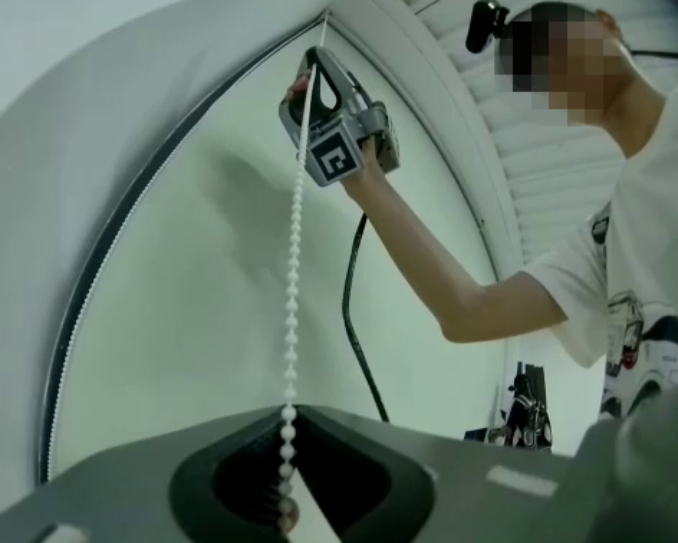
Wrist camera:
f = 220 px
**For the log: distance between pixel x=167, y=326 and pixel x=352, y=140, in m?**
Around 0.292 metres.

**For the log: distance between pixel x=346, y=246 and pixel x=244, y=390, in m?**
Around 0.314 metres.

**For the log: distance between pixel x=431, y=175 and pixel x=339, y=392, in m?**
Around 0.993 metres.

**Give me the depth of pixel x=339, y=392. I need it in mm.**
357 millimetres.

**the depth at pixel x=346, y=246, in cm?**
Depth: 43.4 centimetres.

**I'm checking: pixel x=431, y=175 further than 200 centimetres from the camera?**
no

